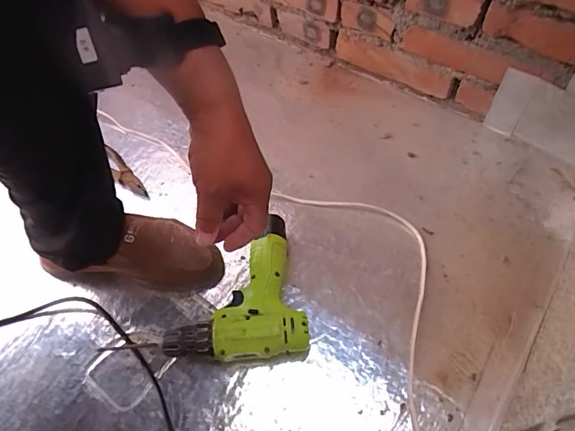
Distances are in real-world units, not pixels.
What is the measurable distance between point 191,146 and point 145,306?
11.64 inches

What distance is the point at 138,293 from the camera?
0.579 m

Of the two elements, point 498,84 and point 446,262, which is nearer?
point 446,262

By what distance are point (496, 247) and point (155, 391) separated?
0.494 metres

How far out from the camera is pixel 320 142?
0.728 metres

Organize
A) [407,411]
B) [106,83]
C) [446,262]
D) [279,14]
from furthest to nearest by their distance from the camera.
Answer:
[279,14] → [446,262] → [407,411] → [106,83]

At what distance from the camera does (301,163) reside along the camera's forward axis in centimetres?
70.1

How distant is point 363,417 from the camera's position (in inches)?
18.74

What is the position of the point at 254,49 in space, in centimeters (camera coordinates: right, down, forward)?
(-7.3, -36.8, 91.2)

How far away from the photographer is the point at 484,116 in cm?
69.1

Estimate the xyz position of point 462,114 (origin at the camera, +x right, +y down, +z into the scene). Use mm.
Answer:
(304, -176, 714)

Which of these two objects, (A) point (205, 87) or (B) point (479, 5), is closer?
(A) point (205, 87)

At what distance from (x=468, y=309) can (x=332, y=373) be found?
196 mm

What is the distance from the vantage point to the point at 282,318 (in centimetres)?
50.1

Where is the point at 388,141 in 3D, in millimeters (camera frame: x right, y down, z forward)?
(173, -128, 707)

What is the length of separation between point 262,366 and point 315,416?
0.088 m

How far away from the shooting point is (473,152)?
677 millimetres

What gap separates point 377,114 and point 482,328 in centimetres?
39.8

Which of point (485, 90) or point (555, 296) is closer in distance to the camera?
point (555, 296)

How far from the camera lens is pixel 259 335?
485 mm

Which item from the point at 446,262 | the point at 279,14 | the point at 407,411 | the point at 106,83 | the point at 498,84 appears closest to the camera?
the point at 106,83

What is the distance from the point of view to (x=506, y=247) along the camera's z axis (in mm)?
579

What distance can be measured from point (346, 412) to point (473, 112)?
52.3 cm
